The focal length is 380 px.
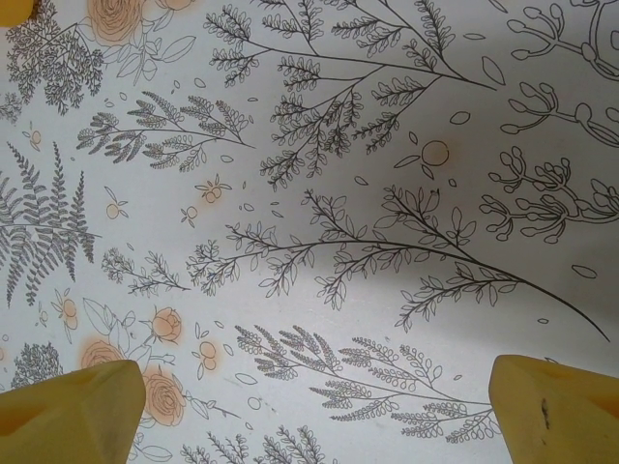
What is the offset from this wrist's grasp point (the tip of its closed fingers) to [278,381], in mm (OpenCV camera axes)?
(-16, 28, 68)

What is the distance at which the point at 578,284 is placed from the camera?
0.116m

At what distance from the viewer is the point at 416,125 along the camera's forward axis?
0.132m

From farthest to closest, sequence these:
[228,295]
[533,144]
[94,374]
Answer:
[228,295] → [533,144] → [94,374]

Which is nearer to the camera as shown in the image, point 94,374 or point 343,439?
point 94,374

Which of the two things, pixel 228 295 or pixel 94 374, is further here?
pixel 228 295

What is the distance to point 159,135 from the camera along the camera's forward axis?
179mm

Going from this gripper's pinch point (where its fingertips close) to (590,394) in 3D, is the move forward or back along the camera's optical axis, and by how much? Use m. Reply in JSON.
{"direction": "back", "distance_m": 0.023}

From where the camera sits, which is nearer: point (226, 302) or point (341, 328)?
point (341, 328)

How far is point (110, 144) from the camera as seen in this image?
192 mm

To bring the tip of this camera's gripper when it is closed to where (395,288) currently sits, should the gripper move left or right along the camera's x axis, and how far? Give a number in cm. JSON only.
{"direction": "right", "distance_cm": 2.9}

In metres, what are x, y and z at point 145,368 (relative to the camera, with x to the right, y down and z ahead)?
(-0.086, 0.070, 0.192)

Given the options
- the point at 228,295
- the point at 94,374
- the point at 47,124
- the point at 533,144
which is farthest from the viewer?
the point at 47,124

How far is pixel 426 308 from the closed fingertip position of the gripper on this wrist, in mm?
58

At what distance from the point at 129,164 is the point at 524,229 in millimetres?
177

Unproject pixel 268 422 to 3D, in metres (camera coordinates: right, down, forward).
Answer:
(-0.019, 0.084, 0.165)

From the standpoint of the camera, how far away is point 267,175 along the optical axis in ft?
0.515

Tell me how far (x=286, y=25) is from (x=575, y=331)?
0.491 feet

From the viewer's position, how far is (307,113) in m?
0.148

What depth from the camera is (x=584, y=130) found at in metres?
0.113

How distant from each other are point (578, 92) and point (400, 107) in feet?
0.175

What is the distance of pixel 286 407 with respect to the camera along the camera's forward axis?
160mm

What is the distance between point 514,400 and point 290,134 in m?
0.116

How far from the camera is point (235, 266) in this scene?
16.6 cm

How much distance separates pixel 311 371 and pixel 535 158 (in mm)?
113

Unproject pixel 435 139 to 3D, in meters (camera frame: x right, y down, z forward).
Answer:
(0.043, -0.032, 0.130)

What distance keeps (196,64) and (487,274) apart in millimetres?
148
